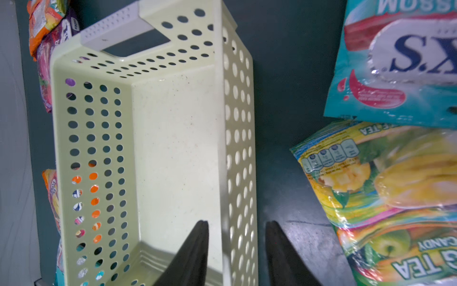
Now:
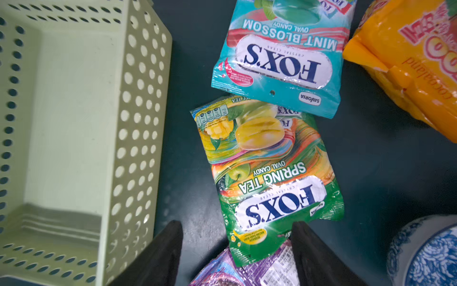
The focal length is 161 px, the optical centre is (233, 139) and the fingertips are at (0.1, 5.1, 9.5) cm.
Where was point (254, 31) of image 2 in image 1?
[403, 13]
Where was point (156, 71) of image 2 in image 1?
[246, 108]
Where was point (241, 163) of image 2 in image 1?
[391, 228]
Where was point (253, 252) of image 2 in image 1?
out of view
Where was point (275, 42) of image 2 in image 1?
[453, 18]
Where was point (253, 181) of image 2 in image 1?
[422, 260]
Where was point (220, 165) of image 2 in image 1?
[355, 231]
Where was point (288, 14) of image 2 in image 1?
out of view
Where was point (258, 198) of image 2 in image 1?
out of view
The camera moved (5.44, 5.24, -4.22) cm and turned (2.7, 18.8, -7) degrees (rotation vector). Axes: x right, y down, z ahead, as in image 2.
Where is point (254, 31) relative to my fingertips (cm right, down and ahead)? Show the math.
In image 1: (403, 13)
Lens distortion: small
Without the rotation = (403, 13) rotated by (-2.7, -18.8, 7) degrees = (324, 65)
Disparity in x = 324 - 254 = 70 px
Pixels from centre = 324 - 233 = 91 px
Depth = (focal length · move right - pixels from centre · move ahead) / disparity = (161 · 5.44 - 91 · (-4.22)) / 70 = (875.84 - (-384.02)) / 70 = 1259.86 / 70 = 18.0 cm
Right of the camera ≈ 2.3 cm
Down from the camera ≈ -11.2 cm
Offset = (right, down, depth) - fingertips = (2.3, -11.2, 18.0) - (0.1, 5.1, 9.5) = (2.2, -16.3, 8.5) cm
Is that point where the fingertips would close? no
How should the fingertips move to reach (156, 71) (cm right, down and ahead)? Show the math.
In image 1: (246, 108)
Lens distortion: small
Without the rotation = (246, 108) rotated by (-2.7, -18.8, 7) degrees = (196, 114)
Disparity in y = 114 - 71 = 43 px
Pixels from centre = 114 - 139 = -25 px
Depth = (focal length · move down - pixels from centre · move ahead) / disparity = (161 · 5.24 - (-25) · (-4.22)) / 43 = (843.64 - 105.5) / 43 = 738.14 / 43 = 17.2 cm
Right of the camera ≈ -8.3 cm
Down from the camera ≈ -6.8 cm
Offset = (right, down, depth) - fingertips = (-8.3, -6.8, 17.2) - (0.1, 5.1, 9.5) = (-8.4, -11.9, 7.7) cm
Is that point where the fingertips would close? no
